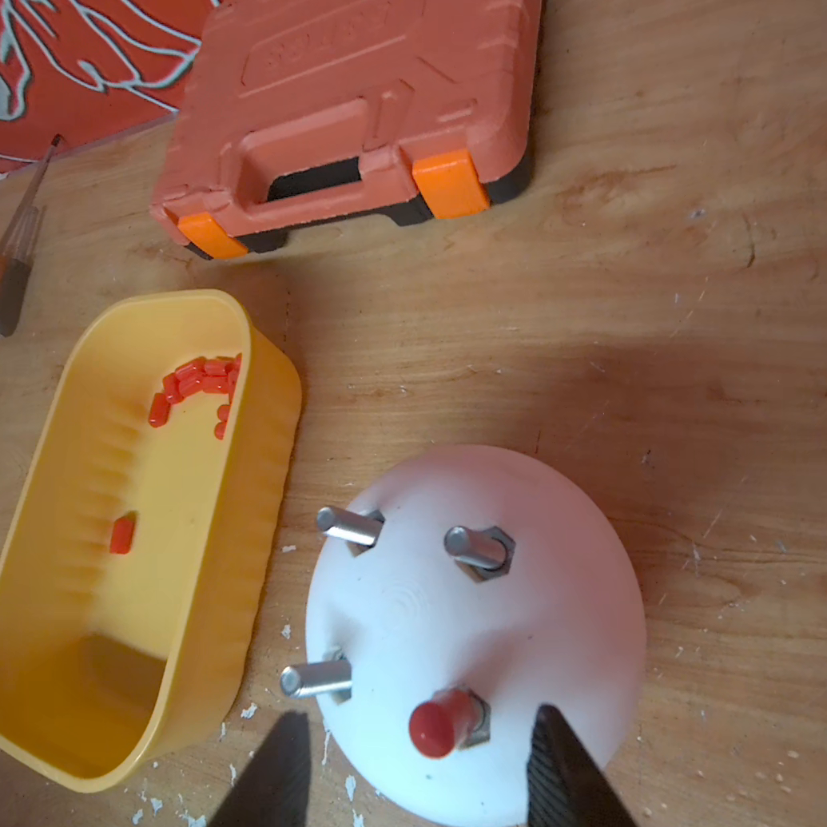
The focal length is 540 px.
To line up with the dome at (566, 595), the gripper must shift right.
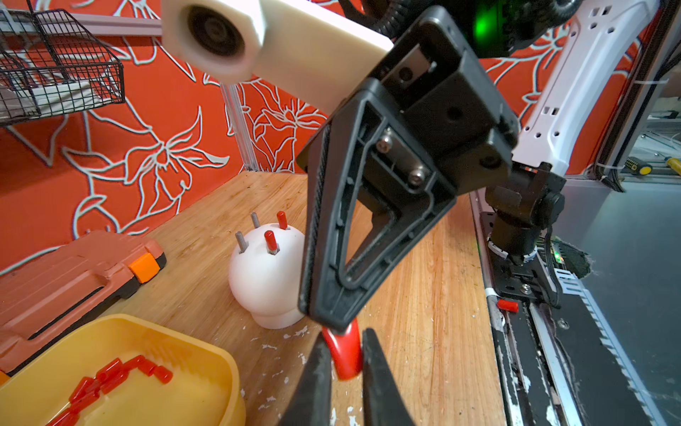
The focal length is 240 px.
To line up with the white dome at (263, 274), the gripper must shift left.
